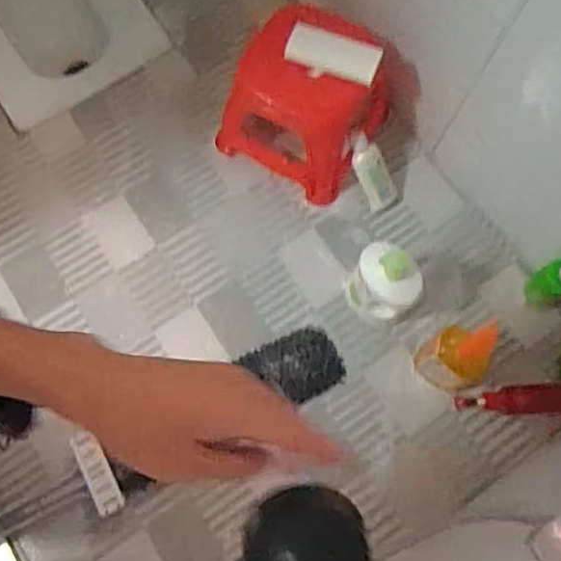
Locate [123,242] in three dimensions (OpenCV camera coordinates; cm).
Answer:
(-33.7, -8.2, 136.9)

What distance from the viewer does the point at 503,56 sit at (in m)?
1.179

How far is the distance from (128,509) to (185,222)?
575mm

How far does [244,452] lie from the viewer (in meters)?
0.348

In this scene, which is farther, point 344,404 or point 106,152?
point 106,152

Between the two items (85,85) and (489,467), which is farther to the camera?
(85,85)

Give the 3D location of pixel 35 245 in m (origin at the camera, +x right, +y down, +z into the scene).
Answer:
(-0.529, -0.076, 1.364)

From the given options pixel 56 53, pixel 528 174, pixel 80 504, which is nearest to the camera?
pixel 80 504

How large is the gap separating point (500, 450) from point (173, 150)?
90.4 cm

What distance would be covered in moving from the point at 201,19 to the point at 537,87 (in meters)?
0.795

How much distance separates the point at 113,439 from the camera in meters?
0.337

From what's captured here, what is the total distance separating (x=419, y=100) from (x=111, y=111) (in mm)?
696

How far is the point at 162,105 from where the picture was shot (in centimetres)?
146.2

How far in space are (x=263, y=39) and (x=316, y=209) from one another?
14.84 inches

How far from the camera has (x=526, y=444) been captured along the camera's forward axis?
1278mm

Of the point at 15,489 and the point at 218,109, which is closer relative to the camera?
the point at 15,489

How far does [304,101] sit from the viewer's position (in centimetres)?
124.2

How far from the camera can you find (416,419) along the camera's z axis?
4.166 ft

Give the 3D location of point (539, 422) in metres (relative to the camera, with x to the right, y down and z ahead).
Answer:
(0.486, 0.264, 1.272)

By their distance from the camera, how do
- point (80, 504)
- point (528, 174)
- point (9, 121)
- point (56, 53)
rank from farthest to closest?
point (56, 53), point (9, 121), point (528, 174), point (80, 504)

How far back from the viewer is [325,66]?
3.843 feet

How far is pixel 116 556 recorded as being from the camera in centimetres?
117.3

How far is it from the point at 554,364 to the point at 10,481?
105.2cm
